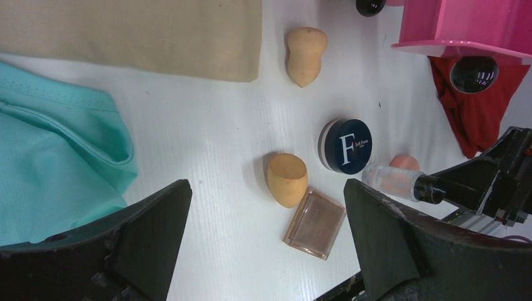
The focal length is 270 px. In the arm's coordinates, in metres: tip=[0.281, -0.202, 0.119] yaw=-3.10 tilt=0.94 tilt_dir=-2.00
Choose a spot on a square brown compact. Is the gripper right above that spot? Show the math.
Square brown compact: pixel (313, 230)
Where the gripper would land: (203, 164)
Gap right in the picture: about 0.124 m
Gap up in the picture: about -0.085 m
Picture right, in the arm's axes = (cos(yaw), sin(yaw)) = (cos(-3.10), sin(-3.10)) = (-0.999, -0.042)
Picture up, in the arm's axes = (-sin(yaw), cos(yaw)) = (0.042, -0.999)
Move = gap right * picture right + gap up * picture up = 0.124 * (-0.999, -0.042) + (-0.085) * (0.042, -0.999) = (-0.127, 0.080) m
Goal = tip + move = (0.281, -0.202) + (-0.127, 0.080) = (0.154, -0.122) m
Length of the move = sqrt((-0.127)^2 + 0.080^2) = 0.150 m
Lined up (within 0.02 m)? 0.150 >= 0.02, so no
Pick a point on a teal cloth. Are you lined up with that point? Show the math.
Teal cloth: pixel (69, 165)
Where the gripper would land: (203, 164)
Gap right in the picture: about -0.096 m
Gap up in the picture: about 0.008 m
Picture right, in the arm's axes = (cos(yaw), sin(yaw)) = (cos(-3.10), sin(-3.10)) = (-0.999, -0.042)
Picture up, in the arm's axes = (-sin(yaw), cos(yaw)) = (0.042, -0.999)
Move = gap right * picture right + gap up * picture up = -0.096 * (-0.999, -0.042) + 0.008 * (0.042, -0.999) = (0.096, -0.004) m
Goal = tip + move = (0.281, -0.202) + (0.096, -0.004) = (0.377, -0.206) m
Length of the move = sqrt(0.096^2 + (-0.004)^2) = 0.096 m
Lined up (within 0.02 m)? 0.096 >= 0.02, so no
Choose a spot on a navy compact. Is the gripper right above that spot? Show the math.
Navy compact: pixel (344, 142)
Where the gripper would land: (203, 164)
Gap right in the picture: about 0.151 m
Gap up in the picture: about 0.016 m
Picture right, in the arm's axes = (cos(yaw), sin(yaw)) = (cos(-3.10), sin(-3.10)) = (-0.999, -0.042)
Picture up, in the arm's axes = (-sin(yaw), cos(yaw)) = (0.042, -0.999)
Move = gap right * picture right + gap up * picture up = 0.151 * (-0.999, -0.042) + 0.016 * (0.042, -0.999) = (-0.150, -0.022) m
Goal = tip + move = (0.281, -0.202) + (-0.150, -0.022) = (0.131, -0.224) m
Length of the move = sqrt((-0.150)^2 + (-0.022)^2) = 0.152 m
Lined up (within 0.02 m)? 0.152 >= 0.02, so no
